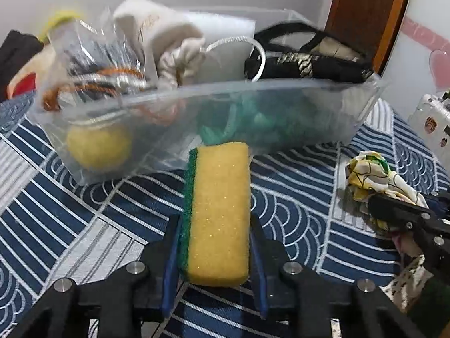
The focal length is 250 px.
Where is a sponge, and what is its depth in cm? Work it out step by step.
Pixel: (215, 226)
Endpoints: (183, 213), (249, 215)
Size in the image = √((249 - 183)² + (215 - 213)²) = 66 px
True size ≈ 3.0 cm
Distance from the camera = focal length × true size / size in the image = 250 × 3.0 / 66 = 11.4 cm
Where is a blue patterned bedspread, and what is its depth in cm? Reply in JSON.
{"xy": [29, 228], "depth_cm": 13.0}
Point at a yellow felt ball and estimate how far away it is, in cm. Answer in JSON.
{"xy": [105, 149], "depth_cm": 14.1}
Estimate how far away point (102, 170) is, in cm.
15.6
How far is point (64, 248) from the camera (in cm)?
12.7
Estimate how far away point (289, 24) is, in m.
0.172
